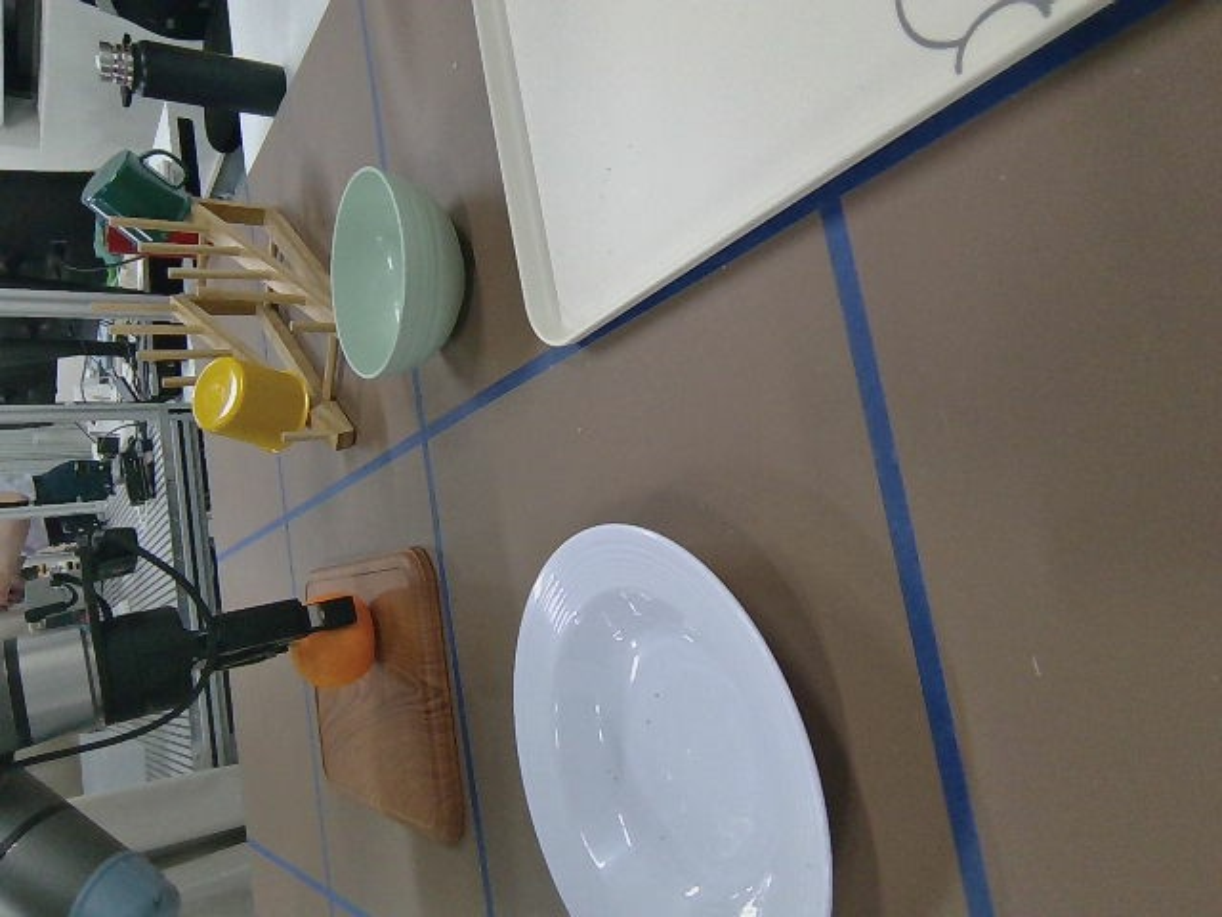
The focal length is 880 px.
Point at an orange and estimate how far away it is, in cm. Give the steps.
Location: (329, 658)
Opposite edges: (305, 677), (373, 623)
Size in the image = sqrt((373 - 305)^2 + (677 - 623)^2) = 87 px
True size: about 6.6 cm
Depth = focal length * true size / size in the image = 880 * 6.6 / 87 = 66.8 cm
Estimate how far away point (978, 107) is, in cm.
27.9
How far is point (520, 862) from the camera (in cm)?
56.6
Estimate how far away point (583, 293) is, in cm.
46.2
